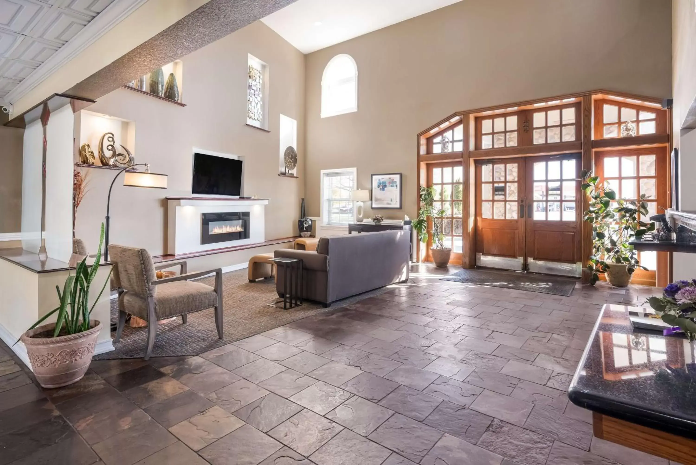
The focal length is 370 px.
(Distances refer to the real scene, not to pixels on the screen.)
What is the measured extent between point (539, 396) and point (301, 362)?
161 centimetres

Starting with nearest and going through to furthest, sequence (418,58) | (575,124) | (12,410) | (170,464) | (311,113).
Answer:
(170,464) < (12,410) < (575,124) < (418,58) < (311,113)

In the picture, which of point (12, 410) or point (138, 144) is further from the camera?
point (138, 144)

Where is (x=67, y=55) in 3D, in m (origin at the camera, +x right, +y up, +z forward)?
(-2.31, 1.46, 3.05)

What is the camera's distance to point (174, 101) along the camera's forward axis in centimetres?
584

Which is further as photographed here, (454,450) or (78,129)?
(78,129)

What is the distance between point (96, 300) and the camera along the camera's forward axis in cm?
283

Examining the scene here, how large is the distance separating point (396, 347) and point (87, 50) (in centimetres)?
343

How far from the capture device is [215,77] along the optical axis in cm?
663

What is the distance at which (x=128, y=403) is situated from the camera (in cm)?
218

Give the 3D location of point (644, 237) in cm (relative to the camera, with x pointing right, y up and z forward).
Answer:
(374, -6, 466)

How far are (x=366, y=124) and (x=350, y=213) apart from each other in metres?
2.04

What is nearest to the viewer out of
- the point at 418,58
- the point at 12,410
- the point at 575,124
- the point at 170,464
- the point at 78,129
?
the point at 170,464

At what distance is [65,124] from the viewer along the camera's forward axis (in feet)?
10.8

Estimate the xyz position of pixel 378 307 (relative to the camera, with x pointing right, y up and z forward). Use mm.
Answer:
(353, -883, 4344)

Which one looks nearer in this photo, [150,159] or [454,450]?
[454,450]

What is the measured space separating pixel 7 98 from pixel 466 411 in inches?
216

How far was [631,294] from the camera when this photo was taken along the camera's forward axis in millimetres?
4883

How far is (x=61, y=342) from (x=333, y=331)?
2047mm

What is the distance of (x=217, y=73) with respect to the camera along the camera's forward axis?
6.67 meters

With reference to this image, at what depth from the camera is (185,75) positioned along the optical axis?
6082 millimetres

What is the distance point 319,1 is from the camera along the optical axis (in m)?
6.98

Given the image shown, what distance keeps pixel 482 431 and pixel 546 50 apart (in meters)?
6.41
